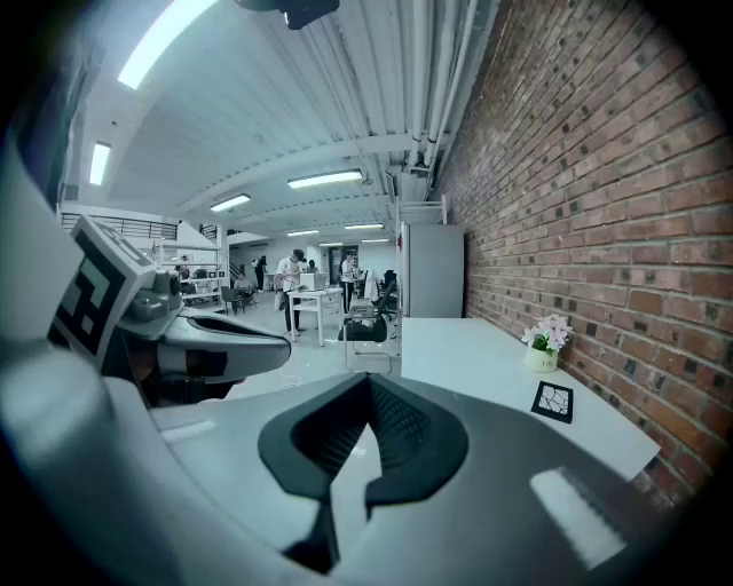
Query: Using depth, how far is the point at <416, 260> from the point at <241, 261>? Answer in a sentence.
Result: The distance separating the point at <416, 260> and the point at <241, 261> is roughly 5.34 m.
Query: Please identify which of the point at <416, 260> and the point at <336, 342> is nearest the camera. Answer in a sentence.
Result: When the point at <416, 260> and the point at <336, 342> are compared by distance to the camera, the closer is the point at <416, 260>.
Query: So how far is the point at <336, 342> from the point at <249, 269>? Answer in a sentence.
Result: The distance from the point at <336, 342> to the point at <249, 269> is 4.02 m.
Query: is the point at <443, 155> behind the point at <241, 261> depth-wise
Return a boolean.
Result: False
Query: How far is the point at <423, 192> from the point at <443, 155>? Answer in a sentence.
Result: A string stretched from the point at <423, 192> to the point at <443, 155> would measure 0.93 m.
